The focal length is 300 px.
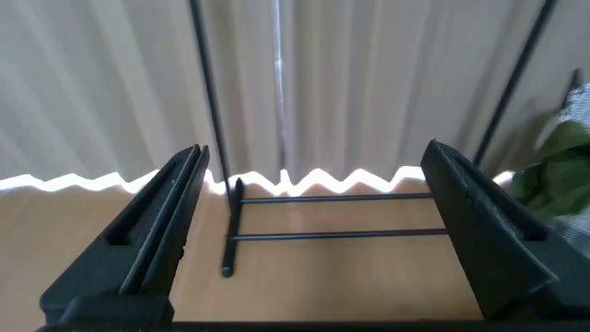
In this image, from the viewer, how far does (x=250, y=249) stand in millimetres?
983

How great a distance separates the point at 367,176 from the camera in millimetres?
1182

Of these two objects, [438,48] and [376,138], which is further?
[376,138]

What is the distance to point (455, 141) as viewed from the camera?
1076 mm

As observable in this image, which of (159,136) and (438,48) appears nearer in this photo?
(438,48)

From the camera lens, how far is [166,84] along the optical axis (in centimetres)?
94.9

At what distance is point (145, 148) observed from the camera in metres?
1.155

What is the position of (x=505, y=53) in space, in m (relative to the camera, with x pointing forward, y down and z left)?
(0.863, -0.321, -0.620)

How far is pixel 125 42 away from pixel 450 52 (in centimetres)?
93.1

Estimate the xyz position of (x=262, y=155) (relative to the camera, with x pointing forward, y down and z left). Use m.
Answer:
(1.117, -0.034, 0.104)

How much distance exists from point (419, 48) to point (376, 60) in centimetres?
12.1

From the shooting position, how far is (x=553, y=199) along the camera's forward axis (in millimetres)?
567

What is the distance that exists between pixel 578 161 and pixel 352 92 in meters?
0.560

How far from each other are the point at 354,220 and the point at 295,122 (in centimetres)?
39.6

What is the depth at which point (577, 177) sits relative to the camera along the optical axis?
54.3 cm

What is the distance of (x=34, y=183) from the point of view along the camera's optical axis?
125.9cm

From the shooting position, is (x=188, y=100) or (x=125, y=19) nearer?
(x=125, y=19)

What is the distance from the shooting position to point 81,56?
0.893 m

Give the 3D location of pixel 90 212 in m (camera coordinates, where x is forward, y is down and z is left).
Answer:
(1.143, 0.182, 0.755)

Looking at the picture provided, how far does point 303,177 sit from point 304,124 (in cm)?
23.5

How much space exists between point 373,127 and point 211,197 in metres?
0.656
